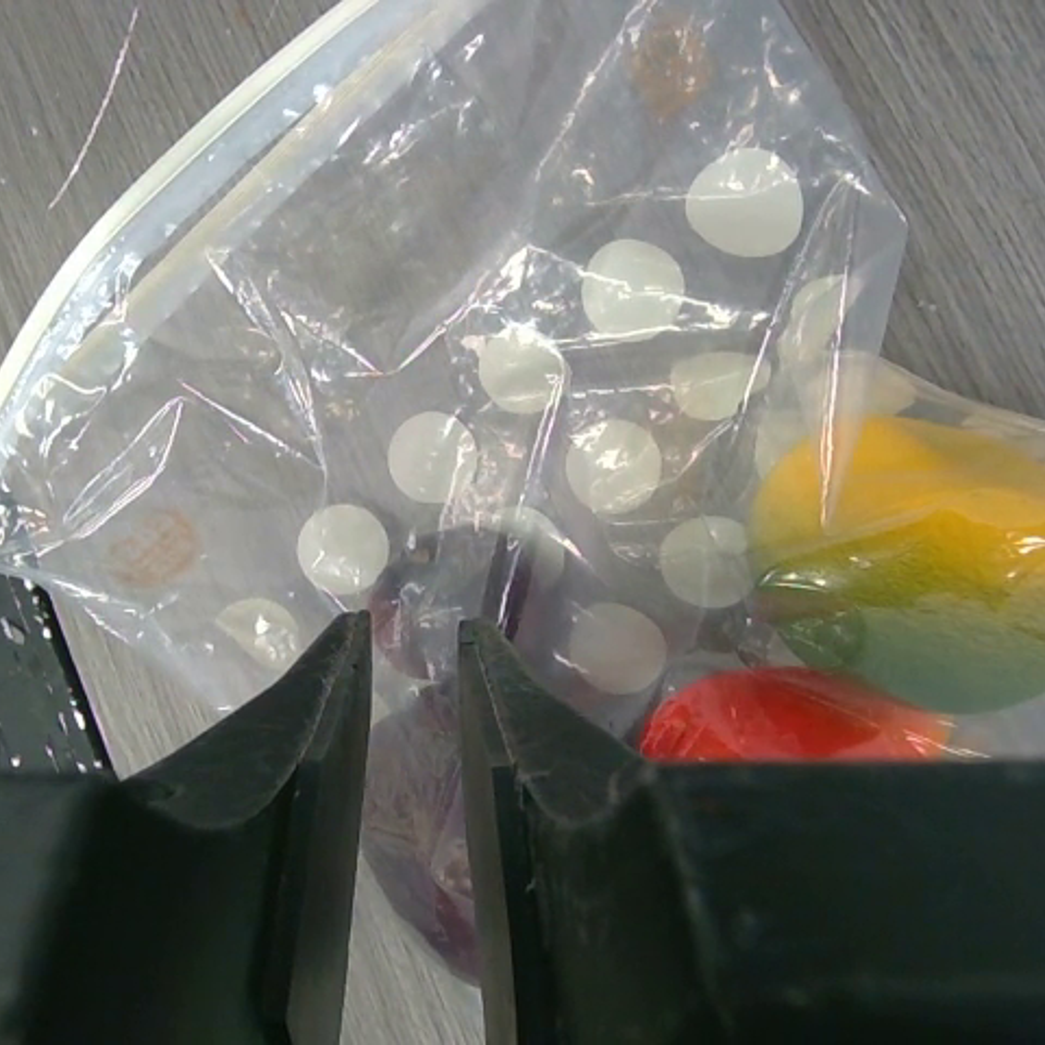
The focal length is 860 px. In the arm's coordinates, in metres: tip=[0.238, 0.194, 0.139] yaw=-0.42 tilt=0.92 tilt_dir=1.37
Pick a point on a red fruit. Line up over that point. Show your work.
Red fruit: at (767, 712)
Where the gripper would land: (523, 593)
Error right in the image ≈ 0.066 m
Error up in the image ≈ -0.024 m
Image right, in the arm's axes = (cos(yaw), sin(yaw)) = (cos(-0.42), sin(-0.42)) = (0.913, -0.408)
Image up, in the arm's axes = (-sin(yaw), cos(yaw)) = (0.408, 0.913)
Move = error right × image right + error up × image up = 0.066 × (0.913, -0.408) + (-0.024) × (0.408, 0.913) = (0.050, -0.049) m
New position = tip + move = (0.238, 0.194) + (0.050, -0.049) = (0.288, 0.145) m
Length of the move = √(0.050² + (-0.049)²) = 0.070 m
Lined up before moving (within 0.02 m)? 0.070 ≥ 0.02, so no
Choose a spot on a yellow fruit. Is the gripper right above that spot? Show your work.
Yellow fruit: at (950, 571)
Where the gripper would land: (523, 593)
Error right in the image ≈ 0.099 m
Error up in the image ≈ 0.010 m
Image right, in the arm's axes = (cos(yaw), sin(yaw)) = (cos(-0.42), sin(-0.42)) = (0.913, -0.408)
Image up, in the arm's axes = (-sin(yaw), cos(yaw)) = (0.408, 0.913)
Move = error right × image right + error up × image up = 0.099 × (0.913, -0.408) + 0.010 × (0.408, 0.913) = (0.094, -0.031) m
New position = tip + move = (0.238, 0.194) + (0.094, -0.031) = (0.332, 0.163) m
Length of the move = √(0.094² + (-0.031)²) = 0.099 m
Lined up (within 0.02 m)? 0.099 ≥ 0.02, so no
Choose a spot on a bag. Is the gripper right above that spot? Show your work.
Bag: at (525, 277)
Where the gripper would land: (523, 593)
Error right in the image ≈ 0.001 m
Error up in the image ≈ 0.098 m
Image right, in the arm's axes = (cos(yaw), sin(yaw)) = (cos(-0.42), sin(-0.42)) = (0.913, -0.408)
Image up, in the arm's axes = (-sin(yaw), cos(yaw)) = (0.408, 0.913)
Move = error right × image right + error up × image up = 0.001 × (0.913, -0.408) + 0.098 × (0.408, 0.913) = (0.041, 0.089) m
New position = tip + move = (0.238, 0.194) + (0.041, 0.089) = (0.279, 0.283) m
Length of the move = √(0.041² + 0.089²) = 0.098 m
Lined up (within 0.02 m)? 0.098 ≥ 0.02, so no
